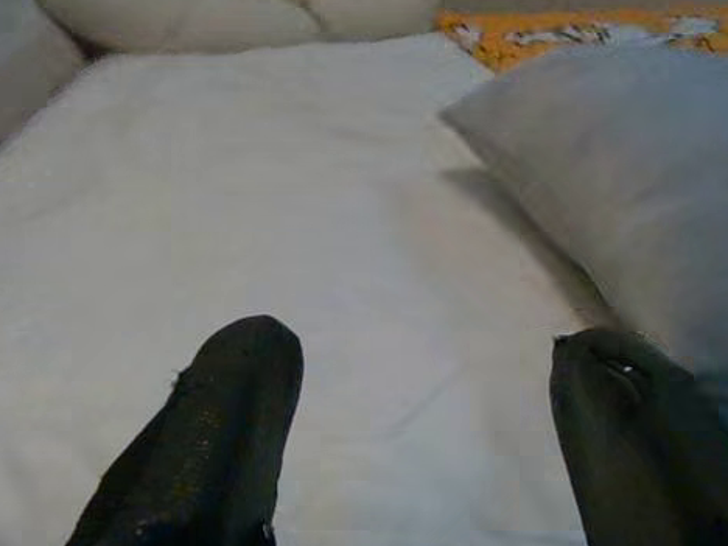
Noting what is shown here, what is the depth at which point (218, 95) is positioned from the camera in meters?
0.954

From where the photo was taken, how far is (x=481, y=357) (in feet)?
1.383

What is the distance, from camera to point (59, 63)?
102.3cm

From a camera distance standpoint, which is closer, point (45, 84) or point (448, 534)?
point (448, 534)

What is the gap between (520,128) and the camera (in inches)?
20.23

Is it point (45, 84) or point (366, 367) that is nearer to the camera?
point (366, 367)

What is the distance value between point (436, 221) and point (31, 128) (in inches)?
23.89

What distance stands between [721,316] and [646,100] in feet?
0.622

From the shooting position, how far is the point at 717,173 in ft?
1.141

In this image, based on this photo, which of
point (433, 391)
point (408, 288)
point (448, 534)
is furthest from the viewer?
point (408, 288)

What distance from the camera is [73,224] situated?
61.1cm

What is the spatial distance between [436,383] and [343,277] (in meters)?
0.145

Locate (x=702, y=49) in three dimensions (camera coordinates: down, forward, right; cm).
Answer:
(-36.7, 104.4, 55.5)

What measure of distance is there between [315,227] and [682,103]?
1.039 ft

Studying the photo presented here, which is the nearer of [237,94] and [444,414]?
[444,414]

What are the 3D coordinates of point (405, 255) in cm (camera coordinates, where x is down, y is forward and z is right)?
(-1.4, 53.9, 3.5)

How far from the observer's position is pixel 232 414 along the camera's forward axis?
7.1cm

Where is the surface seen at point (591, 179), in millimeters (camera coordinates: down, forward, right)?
(-61, 416, 149)

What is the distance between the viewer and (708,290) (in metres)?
0.305

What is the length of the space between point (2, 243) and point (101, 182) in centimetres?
14.3

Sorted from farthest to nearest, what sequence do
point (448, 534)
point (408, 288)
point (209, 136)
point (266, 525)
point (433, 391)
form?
1. point (209, 136)
2. point (408, 288)
3. point (433, 391)
4. point (448, 534)
5. point (266, 525)

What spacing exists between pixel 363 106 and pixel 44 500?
26.57 inches

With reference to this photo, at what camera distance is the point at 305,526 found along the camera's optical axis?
0.326 metres
